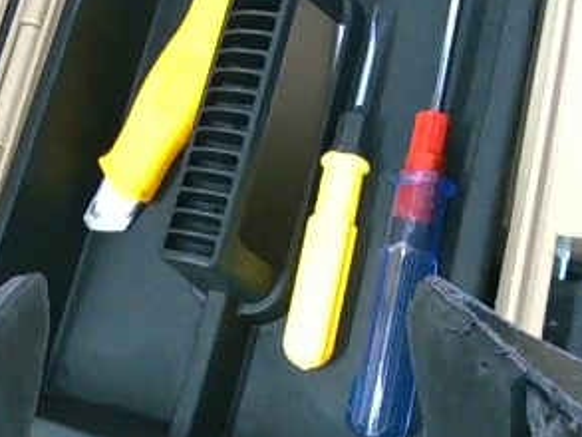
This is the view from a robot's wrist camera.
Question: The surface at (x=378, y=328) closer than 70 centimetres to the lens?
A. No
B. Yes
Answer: B

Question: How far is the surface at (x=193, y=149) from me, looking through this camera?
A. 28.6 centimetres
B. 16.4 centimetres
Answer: A

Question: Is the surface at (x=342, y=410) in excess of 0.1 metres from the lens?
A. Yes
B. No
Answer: A

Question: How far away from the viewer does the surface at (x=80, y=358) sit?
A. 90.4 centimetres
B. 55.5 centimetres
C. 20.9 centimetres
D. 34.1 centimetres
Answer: D

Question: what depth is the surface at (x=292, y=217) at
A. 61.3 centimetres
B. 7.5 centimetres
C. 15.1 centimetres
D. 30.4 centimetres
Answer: D

